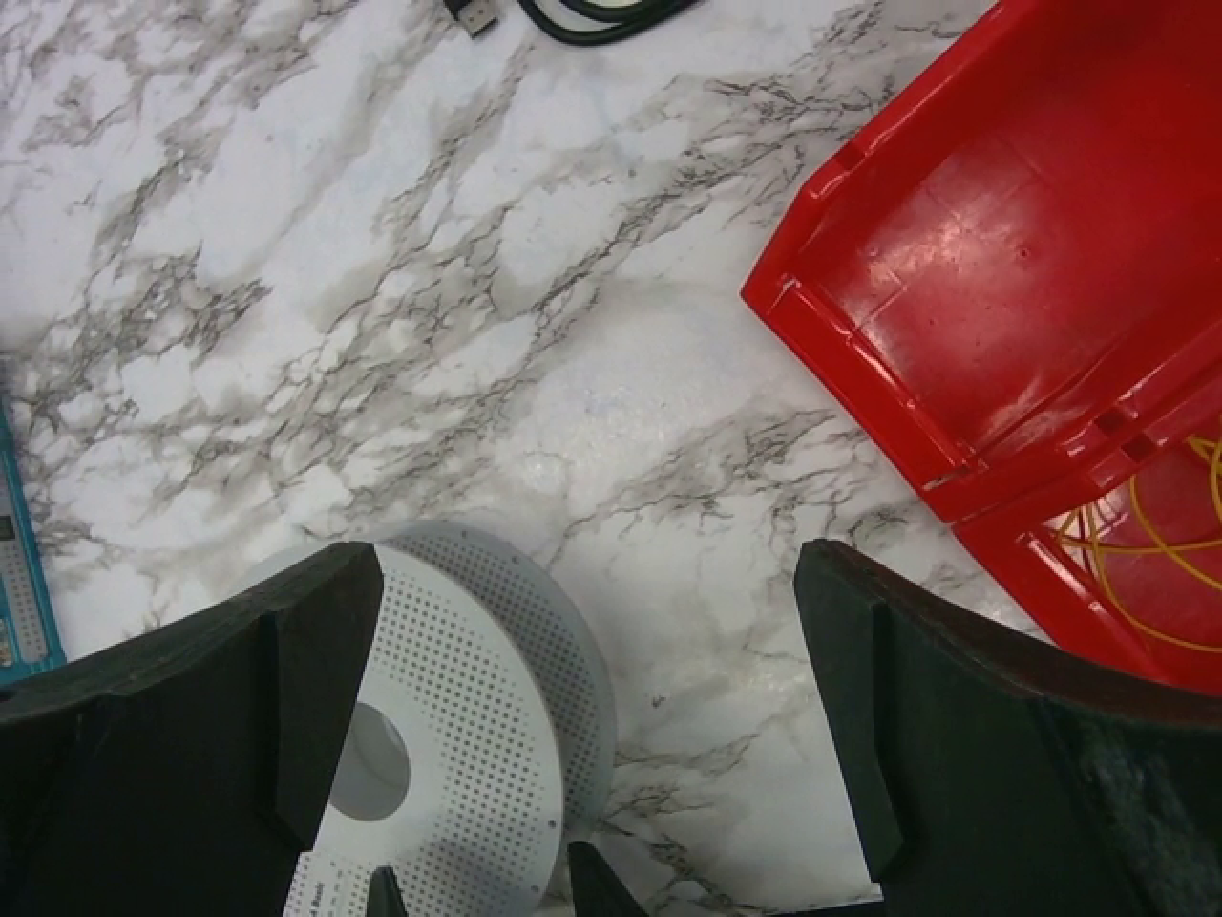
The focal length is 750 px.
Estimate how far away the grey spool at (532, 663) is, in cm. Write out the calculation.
Actual size: about 15.3 cm
Edges: (442, 522), (610, 785)
Size in pixels = sqrt((610 - 442)^2 + (785 - 522)^2) = 312 px
Distance from the camera = focal length * actual size / size in pixels = 750 * 15.3 / 312 = 36.8 cm
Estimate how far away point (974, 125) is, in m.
0.28
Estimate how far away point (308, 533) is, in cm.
41.5
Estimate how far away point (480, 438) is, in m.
0.38
